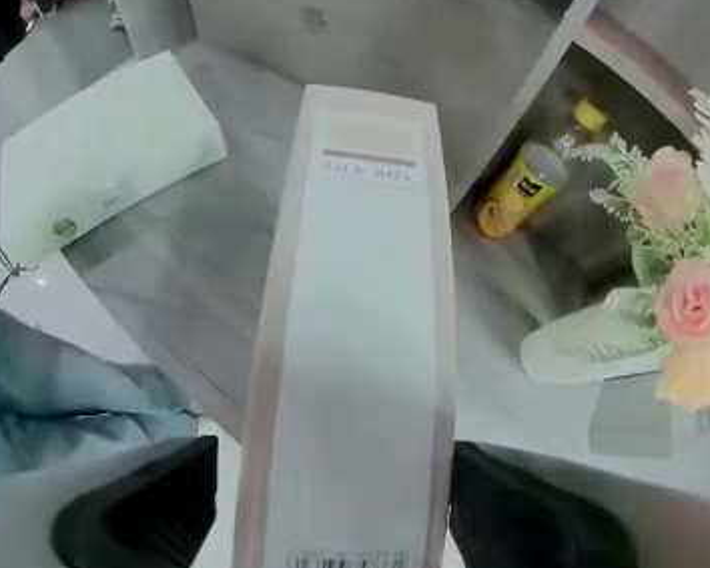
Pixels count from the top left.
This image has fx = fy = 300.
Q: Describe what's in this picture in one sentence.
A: A tall white file box sits between two dark gripper fingers, with a pale green box-like item on the left and a drink bottle and flowers on the right.
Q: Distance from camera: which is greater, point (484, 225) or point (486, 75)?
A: point (484, 225)
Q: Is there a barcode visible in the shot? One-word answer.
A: Yes
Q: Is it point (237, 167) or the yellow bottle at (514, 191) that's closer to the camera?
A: the yellow bottle at (514, 191)
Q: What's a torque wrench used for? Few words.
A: Tightening bolts to a set torque
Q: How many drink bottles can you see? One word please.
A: One
